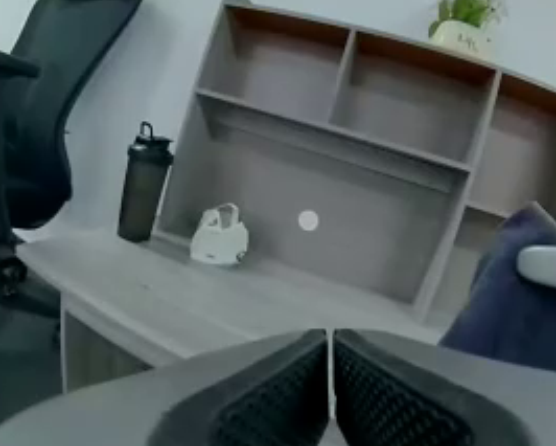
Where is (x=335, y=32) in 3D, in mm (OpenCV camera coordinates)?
(114, -409, 593)

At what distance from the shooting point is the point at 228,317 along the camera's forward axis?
0.50m

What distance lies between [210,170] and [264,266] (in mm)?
294

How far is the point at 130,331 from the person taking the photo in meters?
0.41

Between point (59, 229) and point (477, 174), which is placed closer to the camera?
point (477, 174)

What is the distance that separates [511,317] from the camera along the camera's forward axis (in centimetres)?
17.6

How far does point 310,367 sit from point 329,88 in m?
0.72

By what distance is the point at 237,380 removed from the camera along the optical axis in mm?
81

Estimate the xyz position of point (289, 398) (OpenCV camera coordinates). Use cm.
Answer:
(0.2, 5.3, 9.2)

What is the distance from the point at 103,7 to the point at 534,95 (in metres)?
1.12

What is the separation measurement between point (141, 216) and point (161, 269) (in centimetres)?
12.9

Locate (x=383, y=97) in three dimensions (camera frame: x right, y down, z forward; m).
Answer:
(0.245, -0.296, 0.675)

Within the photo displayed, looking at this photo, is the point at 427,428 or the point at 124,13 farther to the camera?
the point at 124,13

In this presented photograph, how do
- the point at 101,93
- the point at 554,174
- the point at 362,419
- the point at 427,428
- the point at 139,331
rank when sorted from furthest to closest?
the point at 101,93
the point at 554,174
the point at 139,331
the point at 362,419
the point at 427,428

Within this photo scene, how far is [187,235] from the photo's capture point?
0.78m

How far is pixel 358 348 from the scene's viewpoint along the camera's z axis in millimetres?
97

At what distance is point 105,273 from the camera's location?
509 mm

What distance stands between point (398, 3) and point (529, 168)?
0.53 m

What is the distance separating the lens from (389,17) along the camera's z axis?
24.92 inches

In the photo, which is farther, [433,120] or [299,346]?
[433,120]

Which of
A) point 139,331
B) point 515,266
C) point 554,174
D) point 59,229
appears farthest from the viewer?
point 59,229

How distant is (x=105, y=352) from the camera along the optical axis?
0.64 metres

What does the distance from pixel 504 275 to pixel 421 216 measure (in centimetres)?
53.9
